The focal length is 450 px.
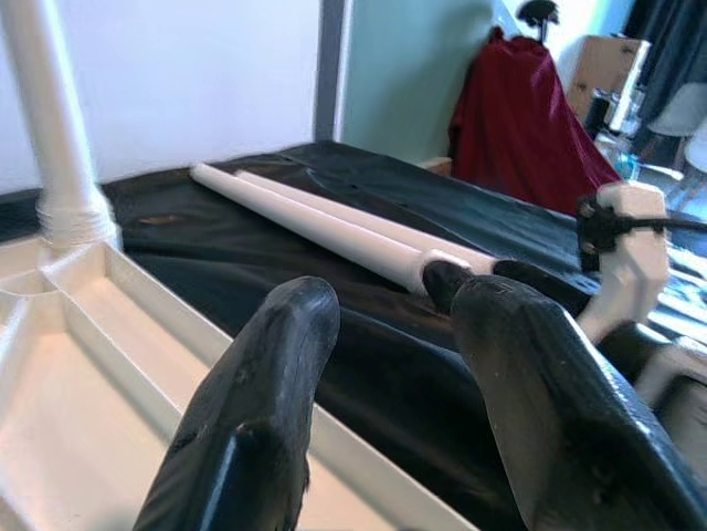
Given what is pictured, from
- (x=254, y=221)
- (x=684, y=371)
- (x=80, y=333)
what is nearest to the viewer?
(x=684, y=371)

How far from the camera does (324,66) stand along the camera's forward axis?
2.819ft

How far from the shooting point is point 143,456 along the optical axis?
0.748 feet

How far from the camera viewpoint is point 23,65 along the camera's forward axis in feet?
0.96

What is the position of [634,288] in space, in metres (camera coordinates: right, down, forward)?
(0.143, 0.012, 0.234)

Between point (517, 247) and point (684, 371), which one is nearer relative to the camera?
point (684, 371)

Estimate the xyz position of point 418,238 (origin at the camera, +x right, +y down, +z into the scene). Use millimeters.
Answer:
(58, -27, 450)

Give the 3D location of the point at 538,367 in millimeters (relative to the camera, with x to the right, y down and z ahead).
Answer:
(26, 15, 67)

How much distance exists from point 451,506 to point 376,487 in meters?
0.04

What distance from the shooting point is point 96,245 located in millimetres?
339

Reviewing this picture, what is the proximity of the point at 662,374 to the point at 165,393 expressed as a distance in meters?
0.26

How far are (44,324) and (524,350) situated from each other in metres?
0.32

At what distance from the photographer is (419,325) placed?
361 millimetres

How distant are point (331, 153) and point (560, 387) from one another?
80.9cm

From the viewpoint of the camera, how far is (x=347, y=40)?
0.89 meters

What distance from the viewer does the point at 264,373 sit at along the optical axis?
0.209ft

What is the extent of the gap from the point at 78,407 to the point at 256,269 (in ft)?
0.63

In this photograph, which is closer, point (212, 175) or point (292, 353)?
point (292, 353)

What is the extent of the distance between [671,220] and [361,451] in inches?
7.80

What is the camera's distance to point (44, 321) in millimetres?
295

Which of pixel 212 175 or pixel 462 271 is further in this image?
pixel 212 175

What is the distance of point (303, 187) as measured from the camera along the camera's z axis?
0.66 meters

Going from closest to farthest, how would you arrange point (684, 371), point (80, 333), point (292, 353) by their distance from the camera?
1. point (292, 353)
2. point (684, 371)
3. point (80, 333)
